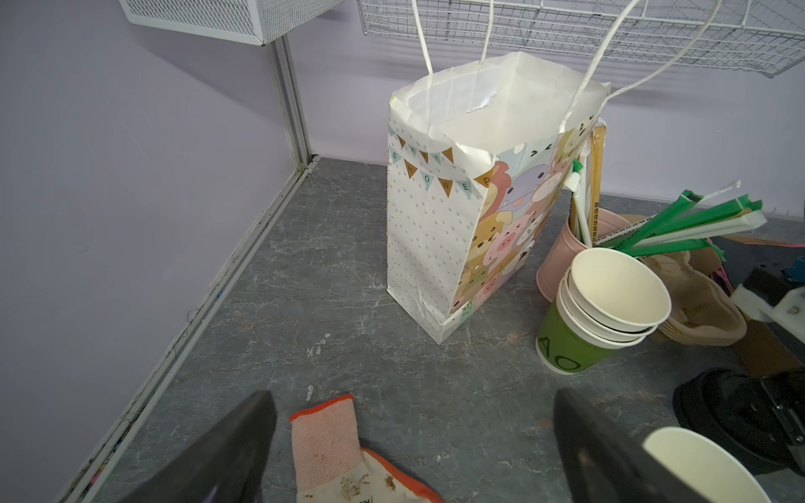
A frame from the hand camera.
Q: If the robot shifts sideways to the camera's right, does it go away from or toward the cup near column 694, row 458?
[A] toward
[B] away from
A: A
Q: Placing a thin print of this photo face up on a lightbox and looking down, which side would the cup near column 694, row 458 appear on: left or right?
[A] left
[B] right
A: B
